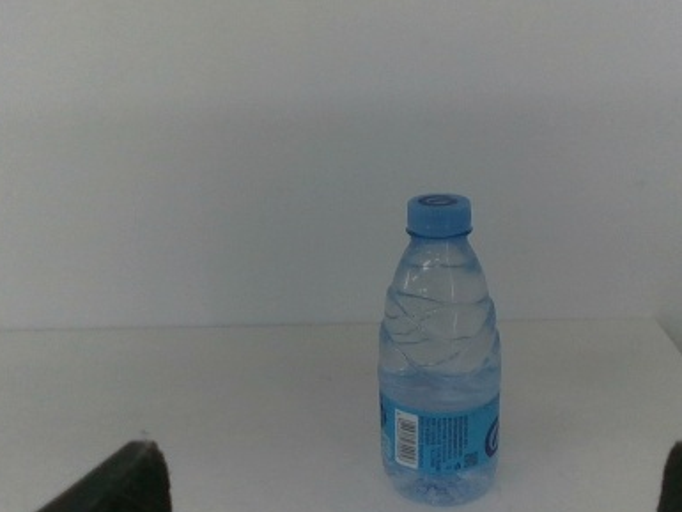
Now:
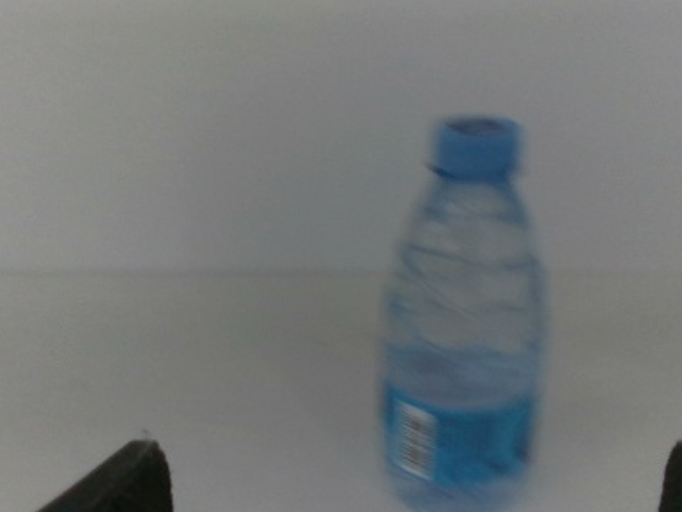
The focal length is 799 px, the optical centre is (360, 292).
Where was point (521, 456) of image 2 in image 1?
[491, 453]
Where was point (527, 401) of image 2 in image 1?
[494, 408]
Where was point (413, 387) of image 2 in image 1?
[405, 396]
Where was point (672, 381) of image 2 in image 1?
[613, 401]
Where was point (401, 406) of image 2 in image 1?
[397, 414]
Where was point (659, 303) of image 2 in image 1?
[606, 342]
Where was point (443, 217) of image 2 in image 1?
[419, 268]
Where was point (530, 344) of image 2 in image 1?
[491, 363]
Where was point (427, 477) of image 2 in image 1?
[416, 467]
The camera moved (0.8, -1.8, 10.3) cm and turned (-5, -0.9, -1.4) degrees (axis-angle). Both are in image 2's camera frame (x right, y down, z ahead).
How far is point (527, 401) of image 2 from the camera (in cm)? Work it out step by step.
In image 1: (494, 408)
Lens distortion: small
With the camera's turn undone = (494, 408) rotated by (5, 0.9, 1.4) degrees = (504, 341)
Parallax in y = 341 - 401 = -60 px
Pixels from centre = 341 - 292 = 49 px
Depth = (focal length × move down - pixels from centre × move ahead) / parallax = (799 × (-1.8) - 49 × 10.3) / (-60) = (-1438.2 - 504.7) / (-60) = -1942.9 / (-60) = 32.4 cm
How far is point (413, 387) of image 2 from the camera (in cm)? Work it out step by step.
In image 1: (405, 396)
Lens distortion: small
With the camera's turn undone = (405, 396) rotated by (5, 0.9, 1.4) degrees = (416, 327)
Parallax in y = 327 - 387 = -60 px
Pixels from centre = 327 - 292 = 35 px
Depth = (focal length × move down - pixels from centre × move ahead) / parallax = (799 × (-1.8) - 35 × 10.3) / (-60) = (-1438.2 - 360.5) / (-60) = -1798.7 / (-60) = 30.0 cm
